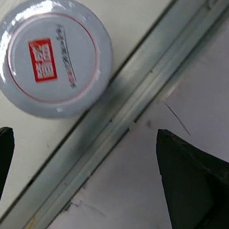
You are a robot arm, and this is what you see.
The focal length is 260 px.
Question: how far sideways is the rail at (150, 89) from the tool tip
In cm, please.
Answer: Right by 5.6 cm.

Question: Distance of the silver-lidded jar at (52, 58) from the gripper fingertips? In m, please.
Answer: 0.048 m.

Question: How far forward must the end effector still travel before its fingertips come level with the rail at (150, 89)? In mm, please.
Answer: 73 mm.

